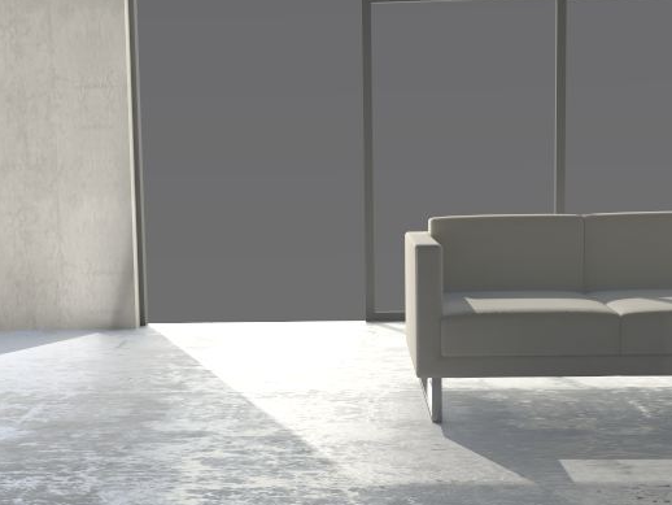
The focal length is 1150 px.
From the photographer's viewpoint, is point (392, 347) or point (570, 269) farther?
point (392, 347)

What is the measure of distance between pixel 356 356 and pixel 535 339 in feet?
5.05

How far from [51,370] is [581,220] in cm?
231

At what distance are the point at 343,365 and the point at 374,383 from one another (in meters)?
0.44

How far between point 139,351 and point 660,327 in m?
2.60

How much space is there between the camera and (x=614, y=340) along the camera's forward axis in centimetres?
378

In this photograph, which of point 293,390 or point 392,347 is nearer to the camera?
point 293,390

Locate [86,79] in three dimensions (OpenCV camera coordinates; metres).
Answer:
(-1.33, -0.92, 6.12)

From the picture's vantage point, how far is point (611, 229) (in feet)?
14.3

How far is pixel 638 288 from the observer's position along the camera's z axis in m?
4.37

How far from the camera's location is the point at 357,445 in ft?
11.5

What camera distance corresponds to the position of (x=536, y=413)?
13.0 feet

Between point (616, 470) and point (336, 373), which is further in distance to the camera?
point (336, 373)

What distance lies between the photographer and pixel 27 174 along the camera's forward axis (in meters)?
6.16

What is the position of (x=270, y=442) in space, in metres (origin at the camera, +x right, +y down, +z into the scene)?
(-0.21, 0.59, 3.58)

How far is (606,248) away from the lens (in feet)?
14.3

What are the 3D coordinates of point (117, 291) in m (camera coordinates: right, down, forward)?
(-1.19, 0.21, 6.20)

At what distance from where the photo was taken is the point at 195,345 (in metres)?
5.57

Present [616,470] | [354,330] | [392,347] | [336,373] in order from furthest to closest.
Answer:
[354,330] > [392,347] > [336,373] > [616,470]

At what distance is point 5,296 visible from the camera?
6.21 metres

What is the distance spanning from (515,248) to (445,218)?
0.28 m

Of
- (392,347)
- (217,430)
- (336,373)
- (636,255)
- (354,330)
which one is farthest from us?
(354,330)

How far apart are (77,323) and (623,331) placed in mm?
3388
